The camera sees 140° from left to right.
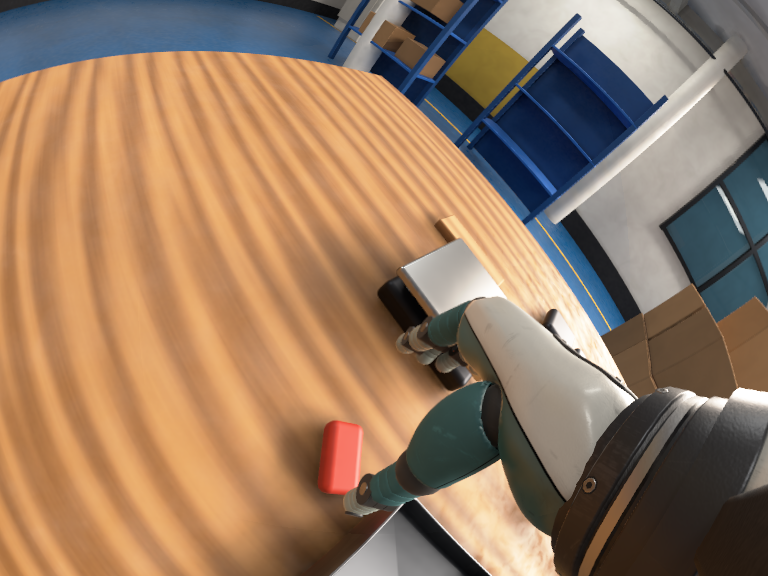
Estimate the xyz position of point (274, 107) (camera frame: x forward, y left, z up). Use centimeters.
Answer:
(43.8, 18.1, 29.8)

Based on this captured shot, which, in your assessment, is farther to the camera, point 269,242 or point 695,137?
point 695,137

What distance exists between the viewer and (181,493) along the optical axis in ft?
0.50

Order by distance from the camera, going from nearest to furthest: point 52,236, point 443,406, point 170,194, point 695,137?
point 443,406 → point 52,236 → point 170,194 → point 695,137

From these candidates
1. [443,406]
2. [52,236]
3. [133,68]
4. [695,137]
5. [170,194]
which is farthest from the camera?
[695,137]

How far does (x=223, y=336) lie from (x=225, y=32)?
11.783 ft

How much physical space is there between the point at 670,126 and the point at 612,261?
7.471 feet

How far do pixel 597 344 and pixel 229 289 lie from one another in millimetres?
807

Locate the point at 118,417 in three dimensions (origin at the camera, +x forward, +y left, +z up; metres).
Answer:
(0.151, 0.187, -0.091)

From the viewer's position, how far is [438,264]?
1.118ft

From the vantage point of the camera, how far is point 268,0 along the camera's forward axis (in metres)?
3.48

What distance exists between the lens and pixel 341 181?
421mm

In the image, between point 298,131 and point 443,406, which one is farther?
point 298,131

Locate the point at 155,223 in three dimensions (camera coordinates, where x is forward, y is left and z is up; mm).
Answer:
(239, 217, 61)

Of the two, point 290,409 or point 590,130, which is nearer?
point 290,409

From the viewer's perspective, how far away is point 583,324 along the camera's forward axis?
663 mm

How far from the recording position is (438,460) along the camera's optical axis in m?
0.09

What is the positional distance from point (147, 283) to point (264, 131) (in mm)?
287

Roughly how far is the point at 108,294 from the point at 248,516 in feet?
0.67

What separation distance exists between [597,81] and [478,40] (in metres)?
2.65

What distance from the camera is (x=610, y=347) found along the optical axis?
2380 millimetres

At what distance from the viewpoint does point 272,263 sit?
0.962ft

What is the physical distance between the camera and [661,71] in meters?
2.40
